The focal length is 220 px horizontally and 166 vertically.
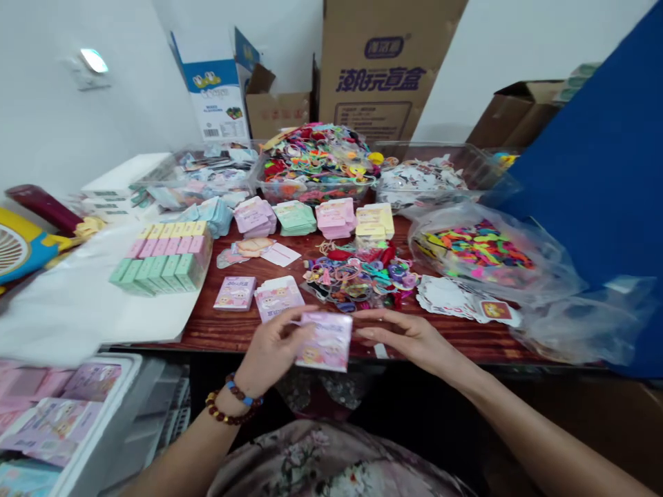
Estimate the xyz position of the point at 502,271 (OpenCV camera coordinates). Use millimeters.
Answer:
(324, 61, 486)

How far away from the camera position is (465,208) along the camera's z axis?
20.49 inches

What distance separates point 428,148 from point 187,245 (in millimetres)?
1008

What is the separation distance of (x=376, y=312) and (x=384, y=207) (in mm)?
399

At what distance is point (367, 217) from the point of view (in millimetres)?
578

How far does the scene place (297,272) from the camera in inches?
19.06

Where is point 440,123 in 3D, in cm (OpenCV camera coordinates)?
(62.5, -98.8, 146.1)

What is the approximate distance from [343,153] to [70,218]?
776mm

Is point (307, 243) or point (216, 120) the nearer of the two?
point (307, 243)

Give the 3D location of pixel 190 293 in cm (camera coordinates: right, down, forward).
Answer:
(-28.7, 12.3, 39.6)

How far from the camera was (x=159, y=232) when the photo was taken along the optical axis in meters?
0.426

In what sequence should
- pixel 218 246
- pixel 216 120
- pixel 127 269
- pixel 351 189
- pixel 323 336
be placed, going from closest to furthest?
1. pixel 323 336
2. pixel 127 269
3. pixel 218 246
4. pixel 351 189
5. pixel 216 120

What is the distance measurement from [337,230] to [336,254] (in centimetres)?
9.8

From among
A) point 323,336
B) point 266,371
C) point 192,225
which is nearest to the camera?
point 266,371

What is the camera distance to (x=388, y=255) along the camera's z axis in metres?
0.487

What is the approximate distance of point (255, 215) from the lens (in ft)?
1.769

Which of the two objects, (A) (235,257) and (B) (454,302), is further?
(A) (235,257)

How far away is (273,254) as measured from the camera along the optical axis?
51.7 cm

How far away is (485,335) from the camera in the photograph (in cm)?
41.9

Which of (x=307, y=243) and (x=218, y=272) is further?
(x=307, y=243)

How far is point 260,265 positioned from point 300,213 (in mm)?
212

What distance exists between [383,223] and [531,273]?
292 mm

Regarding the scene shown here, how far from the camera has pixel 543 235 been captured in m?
0.511
